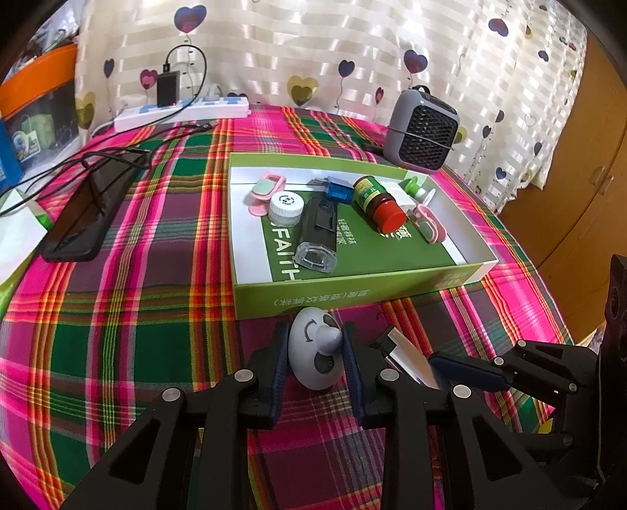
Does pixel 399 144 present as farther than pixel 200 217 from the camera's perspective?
Yes

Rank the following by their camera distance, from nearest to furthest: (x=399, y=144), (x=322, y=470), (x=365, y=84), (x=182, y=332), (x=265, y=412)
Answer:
1. (x=265, y=412)
2. (x=322, y=470)
3. (x=182, y=332)
4. (x=399, y=144)
5. (x=365, y=84)

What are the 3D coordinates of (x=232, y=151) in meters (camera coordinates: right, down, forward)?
(-0.097, -0.139, 0.257)

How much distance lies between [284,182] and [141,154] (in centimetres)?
18.1

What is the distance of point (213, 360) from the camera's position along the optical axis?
0.12m

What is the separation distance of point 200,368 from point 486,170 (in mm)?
1046

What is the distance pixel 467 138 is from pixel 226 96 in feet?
2.26

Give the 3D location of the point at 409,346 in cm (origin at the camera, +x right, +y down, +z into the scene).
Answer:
(6.0, 4.9, 13.6)

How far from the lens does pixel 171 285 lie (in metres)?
0.14

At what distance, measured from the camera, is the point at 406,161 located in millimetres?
327

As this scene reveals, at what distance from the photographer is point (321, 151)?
30.5cm

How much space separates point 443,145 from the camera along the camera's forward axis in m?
0.30

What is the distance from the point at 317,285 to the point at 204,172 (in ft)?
0.61

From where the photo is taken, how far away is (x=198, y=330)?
0.13 m

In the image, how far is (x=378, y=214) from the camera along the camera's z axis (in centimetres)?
20.6

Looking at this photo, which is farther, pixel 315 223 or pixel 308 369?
pixel 315 223

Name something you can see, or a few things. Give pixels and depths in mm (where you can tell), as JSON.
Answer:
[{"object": "red-capped bottle", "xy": [378, 204], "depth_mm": 205}, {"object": "white egg-shaped timer", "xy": [310, 369], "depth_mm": 106}, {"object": "grey fan", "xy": [423, 130], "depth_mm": 288}, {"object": "green box", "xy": [353, 290], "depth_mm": 140}, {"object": "white jar", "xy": [286, 206], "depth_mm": 181}, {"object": "phone", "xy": [90, 208]}]

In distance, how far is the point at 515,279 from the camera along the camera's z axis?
243 mm
